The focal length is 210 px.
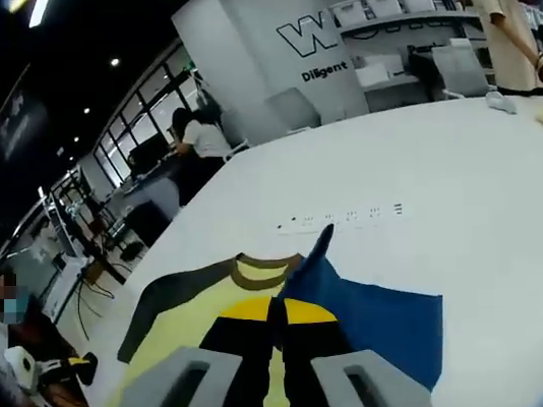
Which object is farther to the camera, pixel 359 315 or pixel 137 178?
pixel 137 178

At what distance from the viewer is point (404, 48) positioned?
4.845ft

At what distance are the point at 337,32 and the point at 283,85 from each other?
105.3 cm

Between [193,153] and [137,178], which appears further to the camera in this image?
[137,178]

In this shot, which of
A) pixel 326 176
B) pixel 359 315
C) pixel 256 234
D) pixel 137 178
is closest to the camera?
pixel 359 315

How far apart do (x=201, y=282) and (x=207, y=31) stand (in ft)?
8.54

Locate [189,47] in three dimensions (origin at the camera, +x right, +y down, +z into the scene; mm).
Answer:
(-990, -1873, 1937)

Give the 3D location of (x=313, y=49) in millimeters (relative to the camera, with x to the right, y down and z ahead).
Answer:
(458, -1676, 1865)

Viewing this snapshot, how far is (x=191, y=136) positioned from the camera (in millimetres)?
1772

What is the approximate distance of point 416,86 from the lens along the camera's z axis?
1.53 meters

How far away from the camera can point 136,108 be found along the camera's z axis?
11.597 ft

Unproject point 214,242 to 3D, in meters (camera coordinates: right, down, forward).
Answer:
(-0.136, 0.093, 0.490)

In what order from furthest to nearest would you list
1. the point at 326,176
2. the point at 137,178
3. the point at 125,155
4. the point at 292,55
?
the point at 125,155
the point at 137,178
the point at 292,55
the point at 326,176

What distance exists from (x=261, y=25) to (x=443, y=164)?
2.48m

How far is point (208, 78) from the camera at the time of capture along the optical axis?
2.12 meters

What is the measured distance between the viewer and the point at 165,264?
0.51m

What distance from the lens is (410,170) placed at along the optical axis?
1.236 ft

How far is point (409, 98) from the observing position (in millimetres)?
1670

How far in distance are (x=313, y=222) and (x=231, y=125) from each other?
6.129 ft

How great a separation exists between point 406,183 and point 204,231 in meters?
0.50

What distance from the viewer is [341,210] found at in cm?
38.6

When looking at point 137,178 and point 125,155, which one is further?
point 125,155

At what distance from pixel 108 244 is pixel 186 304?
4335 millimetres
